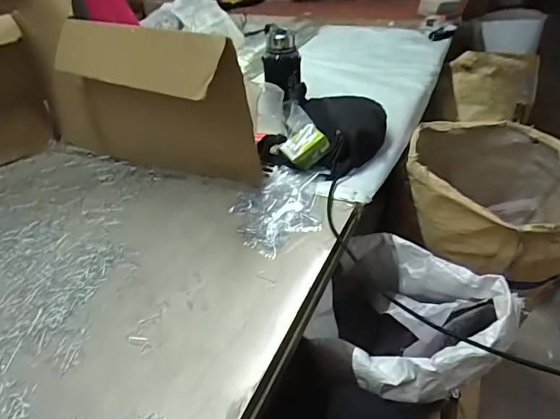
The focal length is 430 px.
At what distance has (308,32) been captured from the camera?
166.9cm

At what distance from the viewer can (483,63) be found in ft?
4.945

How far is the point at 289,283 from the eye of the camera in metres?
0.556

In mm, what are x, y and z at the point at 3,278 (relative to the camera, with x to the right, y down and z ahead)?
(-391, 98, 607)

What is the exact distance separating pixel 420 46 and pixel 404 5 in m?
1.211

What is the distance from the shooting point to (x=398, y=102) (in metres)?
1.193

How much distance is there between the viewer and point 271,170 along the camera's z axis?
0.767 meters

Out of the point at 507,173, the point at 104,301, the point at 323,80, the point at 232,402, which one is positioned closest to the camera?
the point at 232,402

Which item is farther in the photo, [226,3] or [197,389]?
[226,3]

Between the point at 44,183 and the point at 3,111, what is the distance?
20.0cm

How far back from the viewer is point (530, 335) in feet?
4.549

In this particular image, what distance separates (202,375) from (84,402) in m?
0.120

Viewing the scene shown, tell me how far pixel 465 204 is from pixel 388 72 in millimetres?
612

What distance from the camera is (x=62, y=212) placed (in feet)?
2.398

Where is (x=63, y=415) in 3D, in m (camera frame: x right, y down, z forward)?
(-0.216, 0.206, 0.428)

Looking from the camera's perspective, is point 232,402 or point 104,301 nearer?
point 232,402

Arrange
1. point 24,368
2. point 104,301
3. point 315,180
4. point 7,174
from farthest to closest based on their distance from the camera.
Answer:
point 7,174 → point 315,180 → point 104,301 → point 24,368

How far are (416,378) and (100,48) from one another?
66.2cm

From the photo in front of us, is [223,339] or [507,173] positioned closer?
[223,339]

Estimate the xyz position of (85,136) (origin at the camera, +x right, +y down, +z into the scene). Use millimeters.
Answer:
(-408, -154, 900)

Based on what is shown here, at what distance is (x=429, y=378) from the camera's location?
0.565 meters

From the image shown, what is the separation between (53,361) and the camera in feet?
1.584

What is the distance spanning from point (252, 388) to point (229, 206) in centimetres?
32.2
